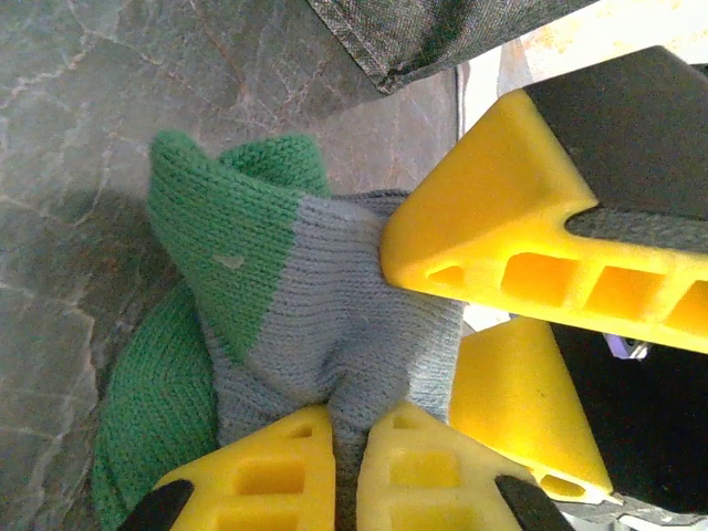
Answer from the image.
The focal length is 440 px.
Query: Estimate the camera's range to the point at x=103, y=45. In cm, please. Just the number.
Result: 9.2
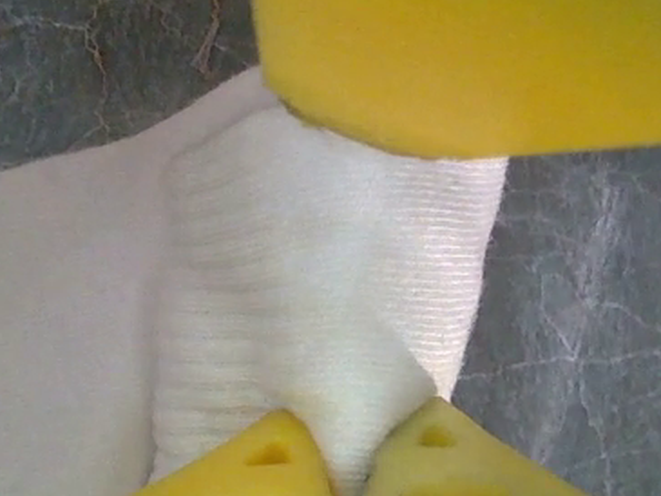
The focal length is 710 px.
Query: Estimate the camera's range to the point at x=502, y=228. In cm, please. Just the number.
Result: 12.5
